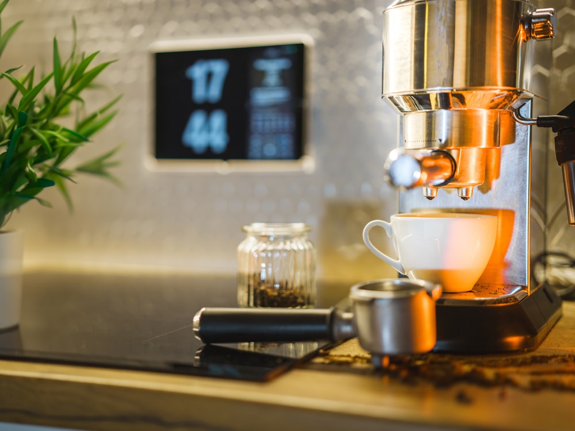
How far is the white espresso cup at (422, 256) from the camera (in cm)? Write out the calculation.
Opposite edges: (362, 235), (494, 246)
Physical size ~ 15.7 cm
Size in pixels = sqrt((494 - 362)**2 + (246 - 235)**2) = 132 px
Focal length ~ 610 px
Distance = focal length * physical size / size in pixels = 610 * 15.7 / 132 = 72.6 cm
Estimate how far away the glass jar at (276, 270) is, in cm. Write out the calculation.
Opposite edges: (276, 223), (276, 307)
Physical size ~ 12.9 cm
Size in pixels = 307 - 223 = 84 px
Distance = focal length * physical size / size in pixels = 610 * 12.9 / 84 = 93.7 cm
